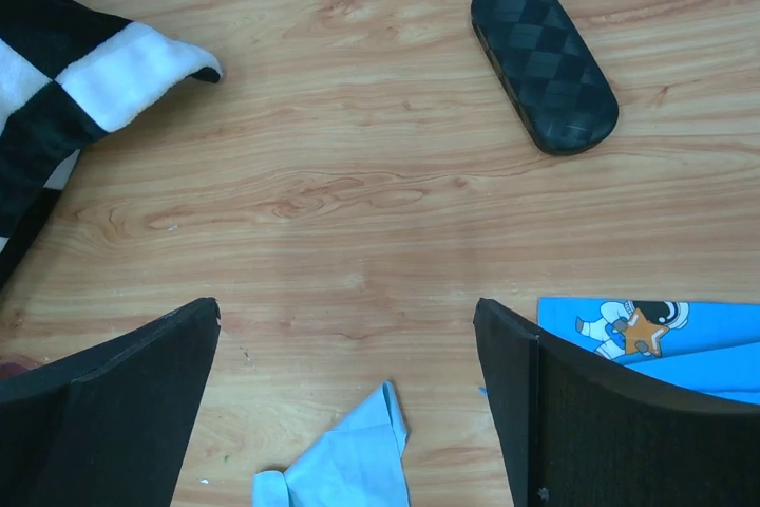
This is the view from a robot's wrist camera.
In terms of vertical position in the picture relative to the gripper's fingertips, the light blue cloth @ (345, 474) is further down.
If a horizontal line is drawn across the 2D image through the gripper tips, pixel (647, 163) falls above it.
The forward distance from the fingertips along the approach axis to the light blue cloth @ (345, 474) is 0.9 centimeters.
